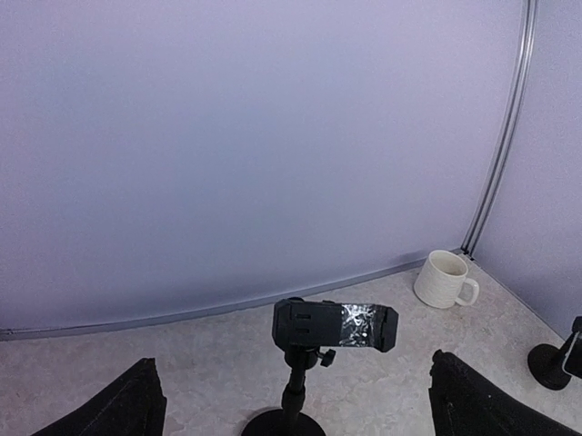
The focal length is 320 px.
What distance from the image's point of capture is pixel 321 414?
389mm

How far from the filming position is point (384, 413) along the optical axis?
15.37 inches

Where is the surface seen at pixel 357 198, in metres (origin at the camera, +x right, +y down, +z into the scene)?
(0.123, -0.037, 0.591)

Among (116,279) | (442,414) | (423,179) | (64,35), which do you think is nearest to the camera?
(442,414)

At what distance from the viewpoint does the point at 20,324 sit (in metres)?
0.424

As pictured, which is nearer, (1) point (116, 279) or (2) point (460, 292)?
(1) point (116, 279)

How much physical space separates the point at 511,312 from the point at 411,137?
1.495 ft

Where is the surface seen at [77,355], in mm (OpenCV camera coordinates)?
(-344, 220, 404)

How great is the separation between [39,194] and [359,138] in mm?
512

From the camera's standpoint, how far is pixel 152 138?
1.298 feet

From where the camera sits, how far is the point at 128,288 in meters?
0.487

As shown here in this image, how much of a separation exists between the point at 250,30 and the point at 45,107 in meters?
0.290

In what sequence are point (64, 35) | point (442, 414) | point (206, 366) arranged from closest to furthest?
point (442, 414) → point (64, 35) → point (206, 366)

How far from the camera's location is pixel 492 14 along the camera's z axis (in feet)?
1.635

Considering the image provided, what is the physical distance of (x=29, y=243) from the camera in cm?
37.7

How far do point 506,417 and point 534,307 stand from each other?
0.852 m

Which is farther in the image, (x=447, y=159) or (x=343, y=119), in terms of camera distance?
(x=447, y=159)

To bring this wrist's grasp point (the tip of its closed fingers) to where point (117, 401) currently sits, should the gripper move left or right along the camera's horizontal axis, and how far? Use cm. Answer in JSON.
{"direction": "left", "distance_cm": 4.8}

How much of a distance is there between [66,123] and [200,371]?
39.7 centimetres

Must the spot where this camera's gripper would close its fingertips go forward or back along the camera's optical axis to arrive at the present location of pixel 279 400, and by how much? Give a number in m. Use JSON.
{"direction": "forward", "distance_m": 0.310}

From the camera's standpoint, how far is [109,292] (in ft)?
1.560

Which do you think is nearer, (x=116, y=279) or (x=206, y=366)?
(x=206, y=366)

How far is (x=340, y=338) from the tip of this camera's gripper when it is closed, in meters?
0.101

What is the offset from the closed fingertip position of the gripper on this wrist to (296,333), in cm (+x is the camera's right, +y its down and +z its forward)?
(0.2, 1.8, 9.0)

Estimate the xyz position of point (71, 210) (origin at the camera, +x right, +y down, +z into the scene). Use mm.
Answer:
(-318, -12, 388)

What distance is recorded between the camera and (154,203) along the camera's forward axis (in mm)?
439

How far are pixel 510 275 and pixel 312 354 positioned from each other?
29.65 inches
